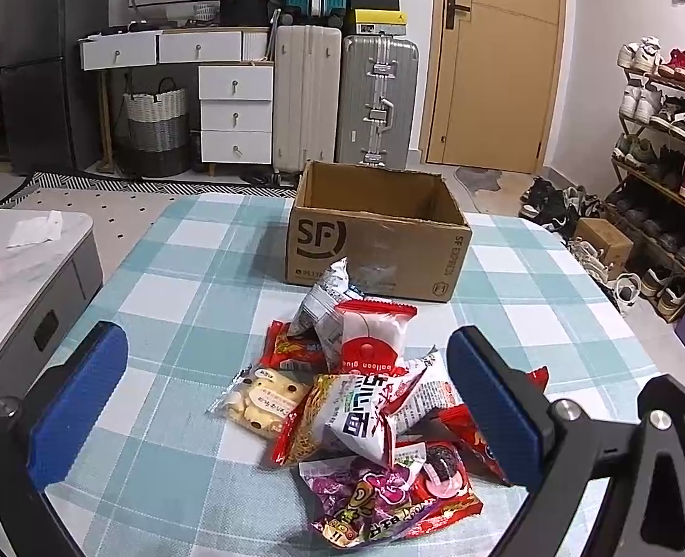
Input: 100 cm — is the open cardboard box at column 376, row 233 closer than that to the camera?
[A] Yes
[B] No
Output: [A]
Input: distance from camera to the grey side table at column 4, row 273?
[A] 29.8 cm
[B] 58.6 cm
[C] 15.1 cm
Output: [B]
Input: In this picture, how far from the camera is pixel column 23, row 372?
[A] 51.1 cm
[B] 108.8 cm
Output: [A]
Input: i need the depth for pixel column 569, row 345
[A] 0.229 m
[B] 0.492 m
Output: [B]
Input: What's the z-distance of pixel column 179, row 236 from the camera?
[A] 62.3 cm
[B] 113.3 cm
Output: [A]
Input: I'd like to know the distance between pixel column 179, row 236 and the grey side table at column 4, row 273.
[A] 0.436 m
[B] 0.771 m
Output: [A]
